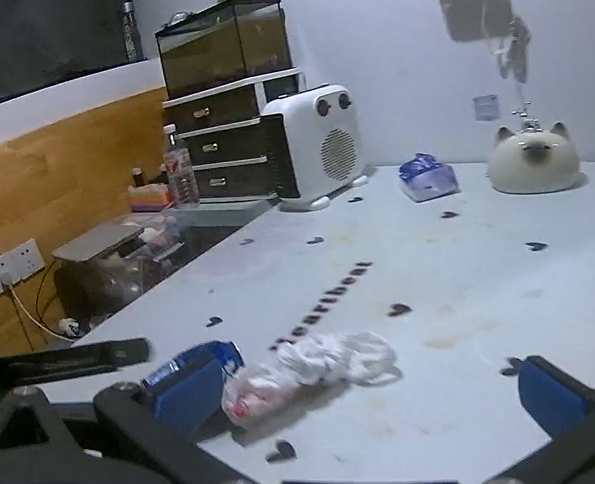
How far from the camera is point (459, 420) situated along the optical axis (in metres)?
0.348

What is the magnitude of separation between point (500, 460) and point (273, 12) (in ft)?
3.666

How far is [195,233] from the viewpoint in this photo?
1160 mm

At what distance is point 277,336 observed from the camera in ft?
1.802

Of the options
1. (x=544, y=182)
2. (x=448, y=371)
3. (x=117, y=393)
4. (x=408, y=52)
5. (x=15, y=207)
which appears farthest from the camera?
(x=15, y=207)

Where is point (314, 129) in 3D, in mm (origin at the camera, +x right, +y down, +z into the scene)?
(30, -230, 919)

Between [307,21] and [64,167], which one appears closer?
[307,21]

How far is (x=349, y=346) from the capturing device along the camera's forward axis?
450 mm

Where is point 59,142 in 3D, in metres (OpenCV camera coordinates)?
(-0.704, -0.283, 1.190)

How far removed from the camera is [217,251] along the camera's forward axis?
878mm

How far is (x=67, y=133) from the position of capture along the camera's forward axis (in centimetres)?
120.7

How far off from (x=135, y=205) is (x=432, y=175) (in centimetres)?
92.1

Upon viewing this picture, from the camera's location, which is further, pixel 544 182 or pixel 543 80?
pixel 543 80

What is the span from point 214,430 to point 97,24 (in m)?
1.408

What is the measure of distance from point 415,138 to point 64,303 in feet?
3.492

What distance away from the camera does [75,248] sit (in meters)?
1.118

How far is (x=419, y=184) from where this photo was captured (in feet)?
2.756

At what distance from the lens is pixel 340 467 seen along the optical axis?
0.339 metres

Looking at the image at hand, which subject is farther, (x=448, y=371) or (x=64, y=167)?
(x=64, y=167)

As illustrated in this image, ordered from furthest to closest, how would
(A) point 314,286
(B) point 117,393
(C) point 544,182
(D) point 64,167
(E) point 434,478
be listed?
(D) point 64,167 > (C) point 544,182 > (A) point 314,286 > (E) point 434,478 > (B) point 117,393

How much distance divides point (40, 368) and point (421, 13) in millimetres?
982

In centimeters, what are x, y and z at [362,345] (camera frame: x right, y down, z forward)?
(6.3, 10.2, 44.5)

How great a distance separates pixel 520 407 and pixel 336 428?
0.162 meters
